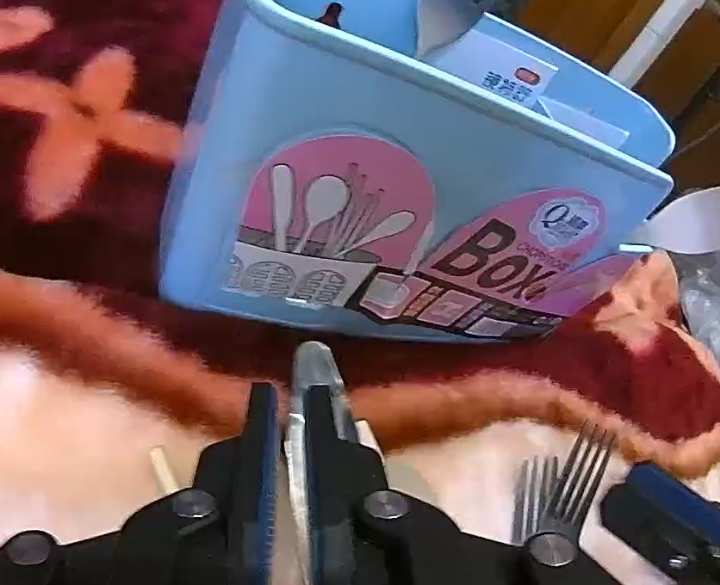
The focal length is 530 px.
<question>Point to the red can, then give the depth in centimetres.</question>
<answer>I can't answer that: there isn't a red can in the photo.</answer>
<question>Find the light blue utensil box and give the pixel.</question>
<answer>(393, 187)</answer>
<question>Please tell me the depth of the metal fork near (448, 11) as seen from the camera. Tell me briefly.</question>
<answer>The depth is 15.4 cm.</answer>
